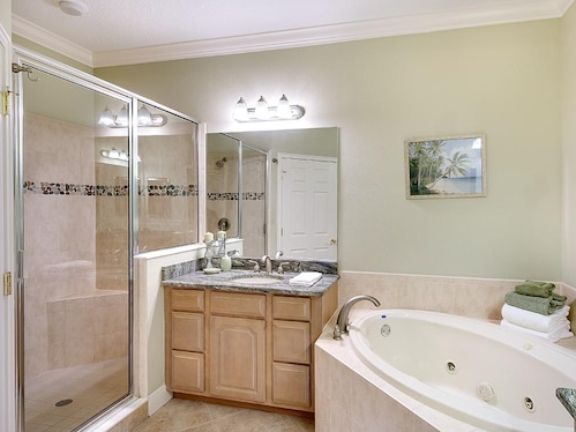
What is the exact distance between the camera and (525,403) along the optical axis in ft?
6.98

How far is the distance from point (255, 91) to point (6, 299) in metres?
2.26

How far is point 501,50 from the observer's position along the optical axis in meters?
2.70

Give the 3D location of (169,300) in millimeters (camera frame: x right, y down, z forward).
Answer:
(-821, 584, 2744)

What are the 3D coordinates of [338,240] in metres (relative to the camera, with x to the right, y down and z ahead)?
(0.37, 0.18, 3.01)

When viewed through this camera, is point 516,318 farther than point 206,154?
No

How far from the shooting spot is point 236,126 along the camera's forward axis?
3.20m

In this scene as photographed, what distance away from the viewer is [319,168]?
3.03 m

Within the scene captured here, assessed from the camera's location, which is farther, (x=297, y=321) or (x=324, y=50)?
(x=324, y=50)

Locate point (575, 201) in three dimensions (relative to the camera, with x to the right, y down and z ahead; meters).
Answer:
(1.71, -0.09, 2.47)

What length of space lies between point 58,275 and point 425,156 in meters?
2.72

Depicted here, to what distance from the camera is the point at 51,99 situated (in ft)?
8.01

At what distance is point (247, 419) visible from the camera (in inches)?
101

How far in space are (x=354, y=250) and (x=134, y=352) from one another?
1.67 meters

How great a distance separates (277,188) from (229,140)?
0.58 m

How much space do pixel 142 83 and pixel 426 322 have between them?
2.90m

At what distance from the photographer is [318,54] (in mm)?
3006

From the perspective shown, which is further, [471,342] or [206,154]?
[206,154]

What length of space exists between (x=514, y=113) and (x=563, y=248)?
921mm

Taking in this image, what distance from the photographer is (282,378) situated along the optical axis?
2531mm

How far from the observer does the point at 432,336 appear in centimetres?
266
